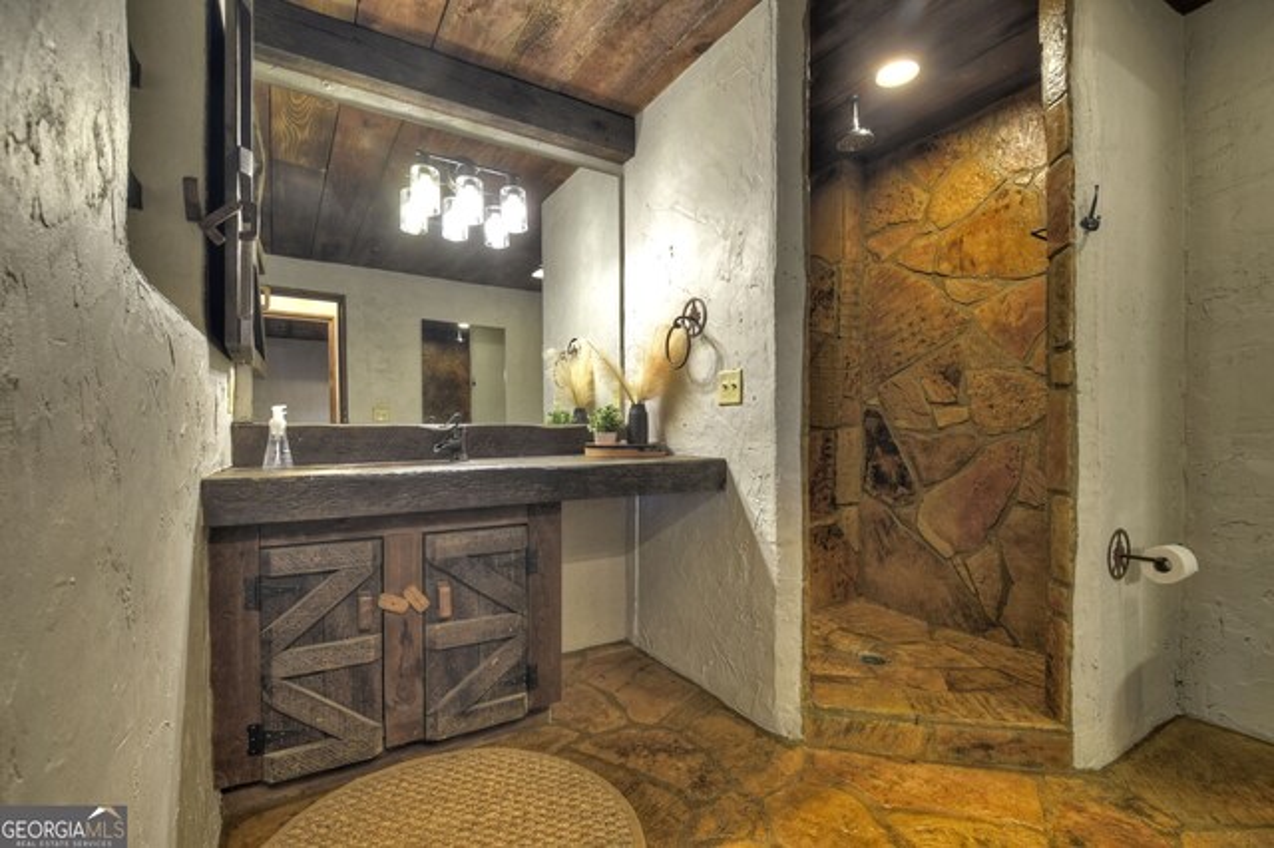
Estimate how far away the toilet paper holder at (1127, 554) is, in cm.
156.1
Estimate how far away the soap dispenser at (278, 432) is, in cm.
160.3
